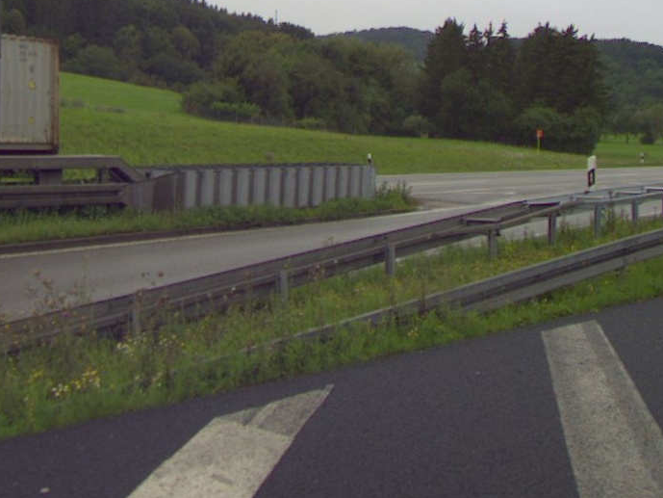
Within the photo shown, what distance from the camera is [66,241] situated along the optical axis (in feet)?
43.3

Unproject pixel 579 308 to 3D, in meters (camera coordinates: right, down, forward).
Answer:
(2.27, 0.51, 9.69)

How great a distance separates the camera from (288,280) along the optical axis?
902 centimetres

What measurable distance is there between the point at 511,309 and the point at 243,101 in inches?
2366

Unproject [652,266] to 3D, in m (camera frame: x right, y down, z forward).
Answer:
(3.88, 0.16, 12.85)

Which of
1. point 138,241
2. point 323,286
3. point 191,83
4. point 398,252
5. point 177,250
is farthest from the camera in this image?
point 191,83

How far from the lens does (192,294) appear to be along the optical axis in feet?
26.1

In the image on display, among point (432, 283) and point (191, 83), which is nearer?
point (432, 283)

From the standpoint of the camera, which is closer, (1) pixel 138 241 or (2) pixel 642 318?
(2) pixel 642 318

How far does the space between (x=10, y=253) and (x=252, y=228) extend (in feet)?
17.2

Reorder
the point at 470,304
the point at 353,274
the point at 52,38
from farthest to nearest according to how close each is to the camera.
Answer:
the point at 52,38 → the point at 353,274 → the point at 470,304

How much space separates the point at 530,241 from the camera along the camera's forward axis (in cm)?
1459

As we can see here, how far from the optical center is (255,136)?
4778 centimetres

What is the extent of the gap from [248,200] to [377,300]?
938cm

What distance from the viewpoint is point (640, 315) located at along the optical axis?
9.34 metres

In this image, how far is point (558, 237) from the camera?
14.0 metres

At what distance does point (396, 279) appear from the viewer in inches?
397

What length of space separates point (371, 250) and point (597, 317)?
7.64ft

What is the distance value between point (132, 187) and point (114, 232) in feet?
4.59

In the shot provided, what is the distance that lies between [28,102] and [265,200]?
22.9 feet

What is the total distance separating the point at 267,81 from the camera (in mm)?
75843

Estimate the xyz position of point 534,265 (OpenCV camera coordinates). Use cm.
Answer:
(193, 13, 997)

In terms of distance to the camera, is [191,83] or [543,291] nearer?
[543,291]
